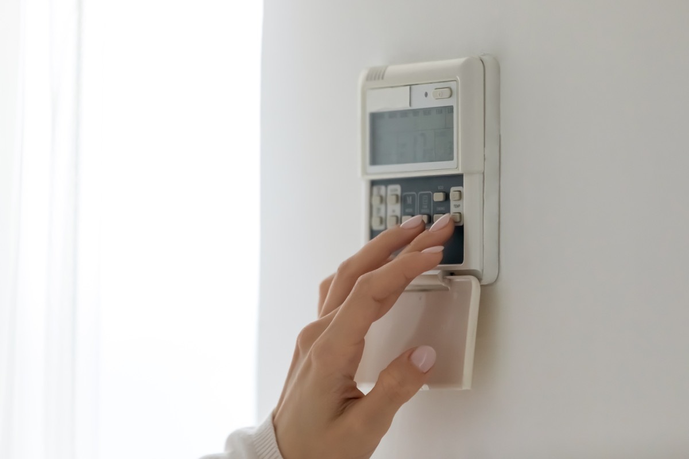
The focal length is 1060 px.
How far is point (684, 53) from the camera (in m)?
0.537
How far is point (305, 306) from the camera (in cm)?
63.7
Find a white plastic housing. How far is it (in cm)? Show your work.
Location: (467, 144)
Edges: (417, 64), (494, 280)
Span in pixels = √((494 - 417)² + (280 - 64)²) = 229 px
Real span ≈ 12.6 cm
Distance = focal length · real span / span in pixels = 1060 · 12.6 / 229 = 58.3 cm
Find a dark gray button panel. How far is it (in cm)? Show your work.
Location: (421, 205)
Edges: (370, 190), (463, 220)
Span in pixels = √((463 - 370)² + (220 - 190)²) = 98 px
Real span ≈ 5.4 cm
Distance = focal length · real span / span in pixels = 1060 · 5.4 / 98 = 58.4 cm
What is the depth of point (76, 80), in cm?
62.4
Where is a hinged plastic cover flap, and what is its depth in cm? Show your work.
Location: (429, 330)
Edges: (355, 378), (477, 306)
Span in pixels = √((477 - 355)² + (378 - 306)²) = 142 px
Real span ≈ 7.8 cm
Distance = focal length · real span / span in pixels = 1060 · 7.8 / 142 = 58.2 cm
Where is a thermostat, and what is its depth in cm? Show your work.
Location: (436, 154)
Edges: (415, 63), (461, 273)
Span in pixels = √((461 - 415)² + (273 - 63)²) = 215 px
Real span ≈ 11.9 cm
Distance = focal length · real span / span in pixels = 1060 · 11.9 / 215 = 58.7 cm
